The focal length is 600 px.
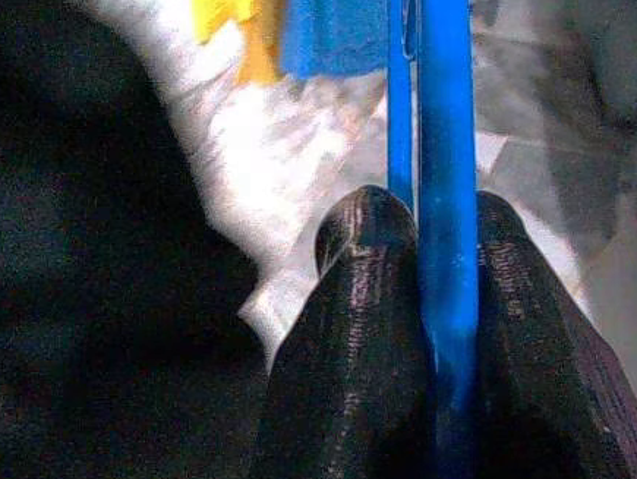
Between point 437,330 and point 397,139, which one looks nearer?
point 437,330

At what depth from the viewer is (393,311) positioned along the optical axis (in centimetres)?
6.3

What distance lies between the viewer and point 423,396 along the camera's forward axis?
0.06 meters

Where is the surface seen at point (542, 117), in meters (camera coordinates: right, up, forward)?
(0.408, 0.219, 1.026)

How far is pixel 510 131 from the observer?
3.316 ft

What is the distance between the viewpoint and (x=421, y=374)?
61mm

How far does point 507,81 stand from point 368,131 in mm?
298

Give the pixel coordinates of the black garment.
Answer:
[31,328]

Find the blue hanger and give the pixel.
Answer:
(434, 66)

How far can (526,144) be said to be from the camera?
0.99m

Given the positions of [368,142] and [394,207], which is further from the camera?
[368,142]

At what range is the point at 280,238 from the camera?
0.92m

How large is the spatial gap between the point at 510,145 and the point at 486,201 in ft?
3.21

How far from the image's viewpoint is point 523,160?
97.5 centimetres

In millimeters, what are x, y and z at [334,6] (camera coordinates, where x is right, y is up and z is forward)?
(20, 284, 701)

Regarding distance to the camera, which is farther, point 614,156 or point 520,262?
point 614,156

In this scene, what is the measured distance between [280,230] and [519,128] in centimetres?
46.4

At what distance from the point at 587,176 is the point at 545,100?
181 mm

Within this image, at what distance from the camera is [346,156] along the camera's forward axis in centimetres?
99.4
